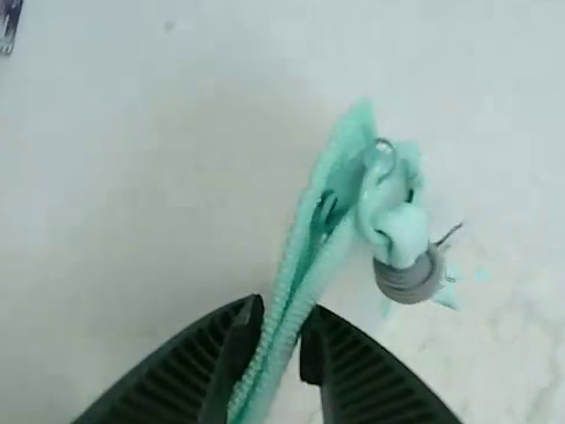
the point at (154, 21) distance from viewpoint	37.3cm
measured distance the point at (57, 40) to the point at (154, 21)	7.2cm
the point at (240, 108) distance from lens	35.2cm
the point at (506, 99) / the point at (171, 44) distance	22.3cm
